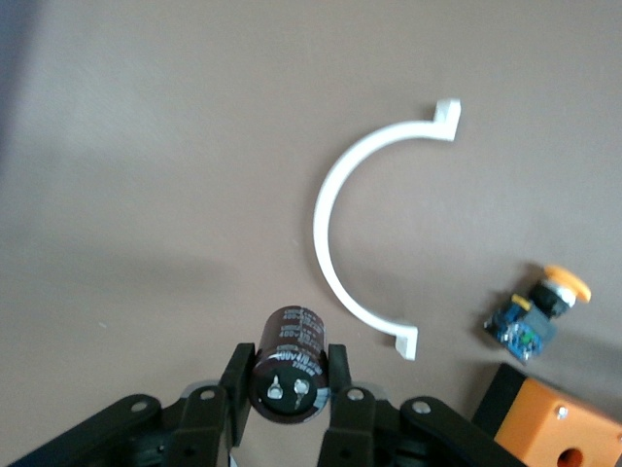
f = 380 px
How wide is the capacitor, for grasping purposes?
2.7 cm
What distance is the capacitor from the camera at?
13.4 cm
